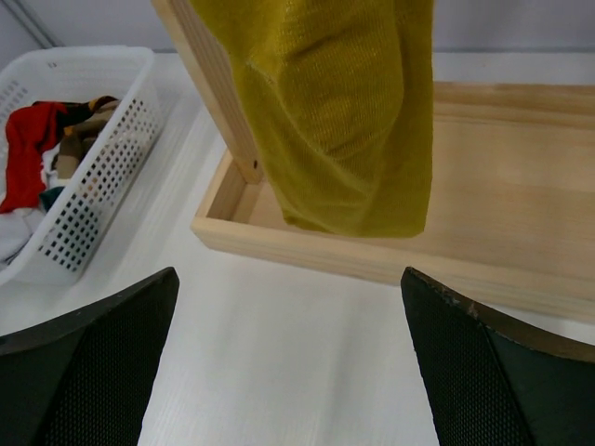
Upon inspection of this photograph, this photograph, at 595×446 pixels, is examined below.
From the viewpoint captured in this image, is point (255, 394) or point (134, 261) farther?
point (134, 261)

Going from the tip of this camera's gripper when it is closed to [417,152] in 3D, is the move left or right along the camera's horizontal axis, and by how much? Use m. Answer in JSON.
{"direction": "right", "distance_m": 0.047}

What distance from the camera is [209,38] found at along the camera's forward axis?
311 mm

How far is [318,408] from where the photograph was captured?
31.7cm

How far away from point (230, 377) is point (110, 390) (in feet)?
0.887

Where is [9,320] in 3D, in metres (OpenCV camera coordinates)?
(-0.347, 0.113, 0.434)

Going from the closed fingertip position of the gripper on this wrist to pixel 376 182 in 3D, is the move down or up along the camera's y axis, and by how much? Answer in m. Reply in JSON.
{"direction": "up", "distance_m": 0.037}

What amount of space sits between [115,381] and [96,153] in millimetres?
363

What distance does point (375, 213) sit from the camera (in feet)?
0.551

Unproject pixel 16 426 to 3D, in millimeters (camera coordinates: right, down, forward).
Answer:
(-51, 36, 65)

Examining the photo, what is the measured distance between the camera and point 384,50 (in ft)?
0.277

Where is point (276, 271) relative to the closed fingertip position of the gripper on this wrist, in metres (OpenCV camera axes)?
(-0.019, 0.029, 0.243)

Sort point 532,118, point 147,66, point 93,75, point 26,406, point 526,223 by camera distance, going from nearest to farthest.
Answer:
point 26,406, point 526,223, point 532,118, point 147,66, point 93,75

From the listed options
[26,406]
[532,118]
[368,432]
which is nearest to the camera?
[26,406]

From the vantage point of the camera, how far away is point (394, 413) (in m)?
0.303

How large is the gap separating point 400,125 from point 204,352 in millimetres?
320

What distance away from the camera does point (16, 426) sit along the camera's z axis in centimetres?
6.5

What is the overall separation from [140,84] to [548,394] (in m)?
0.493

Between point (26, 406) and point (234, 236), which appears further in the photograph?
point (234, 236)

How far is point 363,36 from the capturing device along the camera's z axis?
3.12 inches

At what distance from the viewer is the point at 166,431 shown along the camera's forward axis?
33.3cm

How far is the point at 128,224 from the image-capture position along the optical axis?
472mm

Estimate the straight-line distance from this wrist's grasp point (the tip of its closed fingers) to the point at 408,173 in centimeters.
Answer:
6.3

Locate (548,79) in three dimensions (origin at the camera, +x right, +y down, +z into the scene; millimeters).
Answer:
(315, -184, 450)

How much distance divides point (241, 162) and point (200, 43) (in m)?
0.143

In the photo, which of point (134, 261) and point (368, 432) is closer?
point (368, 432)

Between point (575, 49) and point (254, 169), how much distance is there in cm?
44.8
